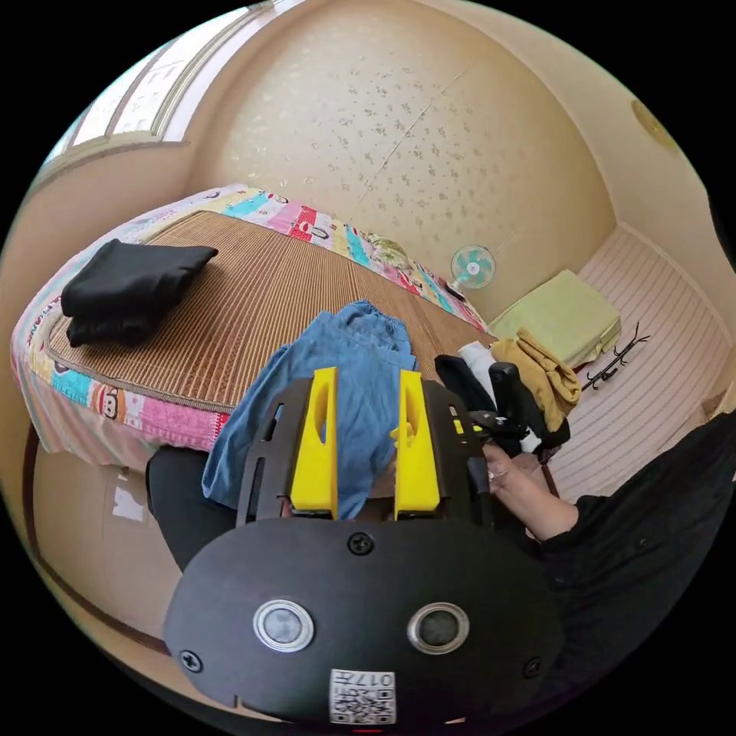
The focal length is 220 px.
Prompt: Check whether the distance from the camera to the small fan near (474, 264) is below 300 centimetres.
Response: Yes.

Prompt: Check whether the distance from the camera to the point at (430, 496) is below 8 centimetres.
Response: Yes.

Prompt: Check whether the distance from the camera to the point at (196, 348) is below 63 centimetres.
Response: Yes.

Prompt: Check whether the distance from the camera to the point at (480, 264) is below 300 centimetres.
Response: Yes.

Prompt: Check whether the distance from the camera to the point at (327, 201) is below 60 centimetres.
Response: No.

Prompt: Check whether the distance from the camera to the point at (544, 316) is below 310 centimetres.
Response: Yes.

